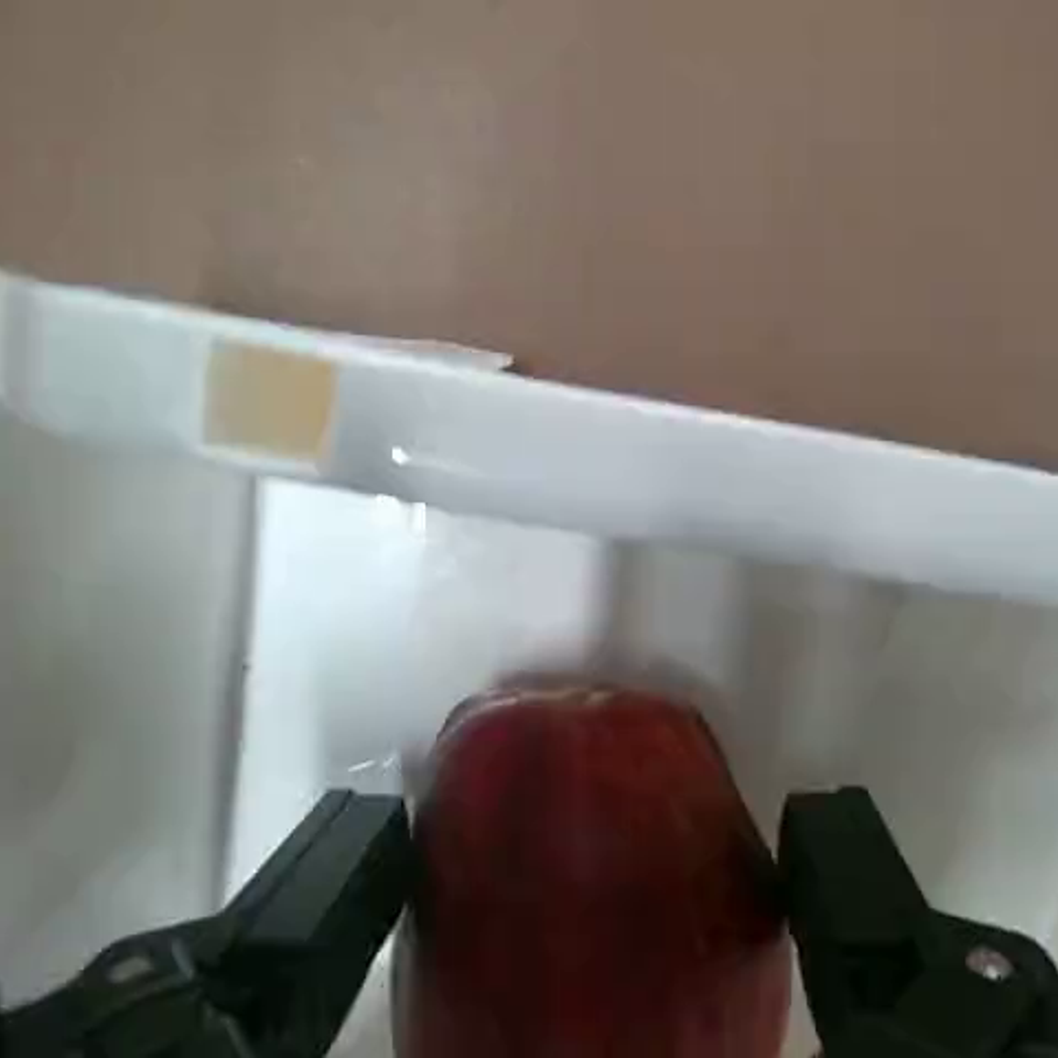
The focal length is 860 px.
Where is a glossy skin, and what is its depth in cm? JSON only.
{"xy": [596, 920], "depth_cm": 11.6}
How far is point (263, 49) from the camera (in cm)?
15.9
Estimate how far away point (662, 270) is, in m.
0.17
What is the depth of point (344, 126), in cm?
16.2
